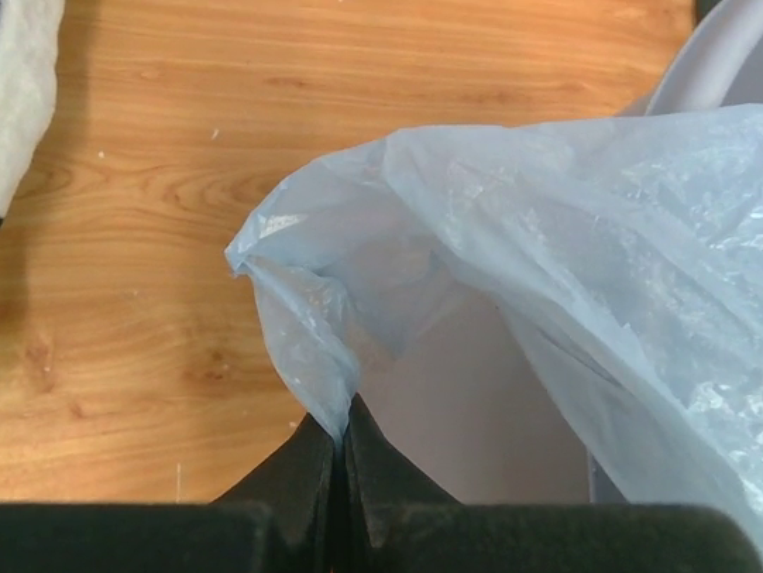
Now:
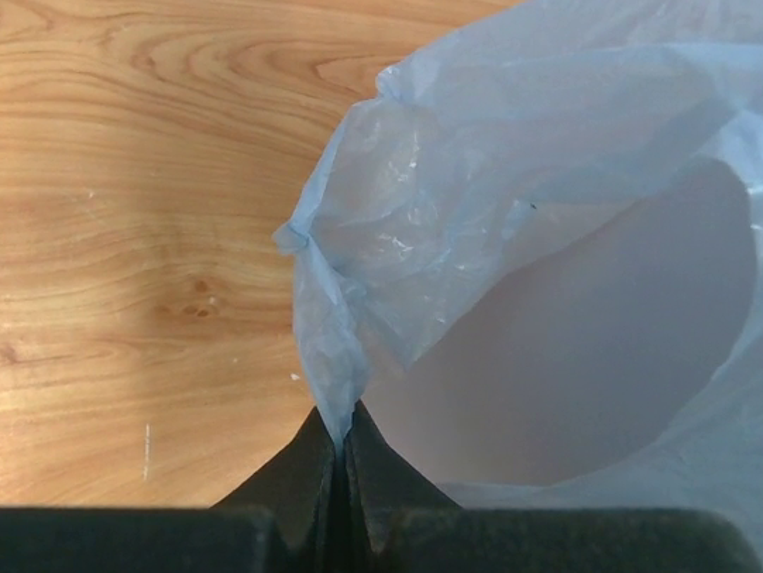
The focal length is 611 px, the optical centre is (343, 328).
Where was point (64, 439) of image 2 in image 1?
[116, 475]
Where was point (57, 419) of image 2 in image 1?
[111, 460]
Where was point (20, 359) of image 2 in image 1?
[85, 414]
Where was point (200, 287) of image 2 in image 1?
[217, 356]
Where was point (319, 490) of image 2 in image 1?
on the gripper
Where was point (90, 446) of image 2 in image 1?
[136, 481]
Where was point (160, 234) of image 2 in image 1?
[185, 319]
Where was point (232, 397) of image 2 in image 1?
[243, 441]
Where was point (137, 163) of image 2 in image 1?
[168, 268]
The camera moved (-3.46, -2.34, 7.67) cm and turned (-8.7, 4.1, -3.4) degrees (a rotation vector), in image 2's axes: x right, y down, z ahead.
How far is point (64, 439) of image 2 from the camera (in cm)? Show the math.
In image 1: (116, 475)
Lens distortion: small
Corrected for the turn = (116, 475) rotated by (8.7, -4.1, 3.4) degrees = (65, 368)
Parallax in y = 368 - 439 = -71 px
Pixels from centre = 368 - 328 = 40 px
Depth = (focal length × move down - pixels from centre × move ahead) / parallax = (611 × (-2.34) - 40 × 7.67) / (-71) = (-1429.74 - 306.8) / (-71) = -1736.54 / (-71) = 24.5 cm
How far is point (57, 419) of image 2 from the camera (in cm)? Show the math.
In image 1: (111, 460)
Lens distortion: small
Corrected for the turn = (111, 460) rotated by (8.7, -4.1, 3.4) degrees = (60, 352)
Parallax in y = 352 - 419 = -67 px
Pixels from centre = 352 - 328 = 24 px
Depth = (focal length × move down - pixels from centre × move ahead) / parallax = (611 × (-2.34) - 24 × 7.67) / (-67) = (-1429.74 - 184.08) / (-67) = -1613.82 / (-67) = 24.1 cm
